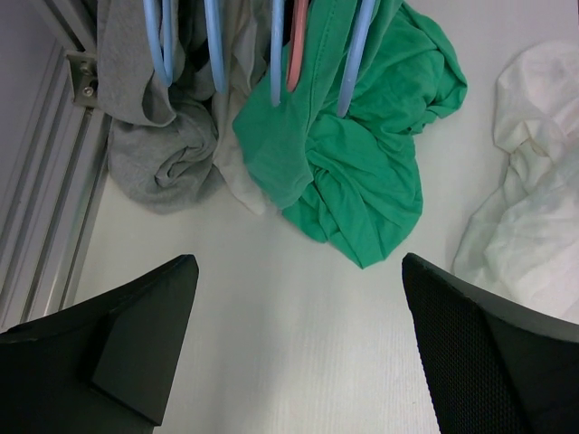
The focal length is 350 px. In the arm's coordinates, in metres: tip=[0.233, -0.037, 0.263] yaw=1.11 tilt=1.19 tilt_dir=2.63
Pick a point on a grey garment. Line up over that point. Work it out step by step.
Grey garment: at (154, 145)
Going straight down, the gripper lands at: (273, 305)
Gap right in the image ≈ -0.127 m
Gap up in the image ≈ 0.156 m
Image right, in the arm's axes = (cos(yaw), sin(yaw)) = (cos(1.11), sin(1.11)) = (0.445, 0.896)
Image up, in the arm's axes = (-sin(yaw), cos(yaw)) = (-0.896, 0.445)
Move = gap right · image right + gap up · image up = -0.127 · (0.445, 0.896) + 0.156 · (-0.896, 0.445) = (-0.196, -0.044) m
Target = tip + move = (0.233, -0.037) + (-0.196, -0.044) = (0.037, -0.081) m
Distance to move = √((-0.196)² + (-0.044)²) = 0.201 m
Lined up already (within 0.02 m)? 0.201 ≥ 0.02, so no
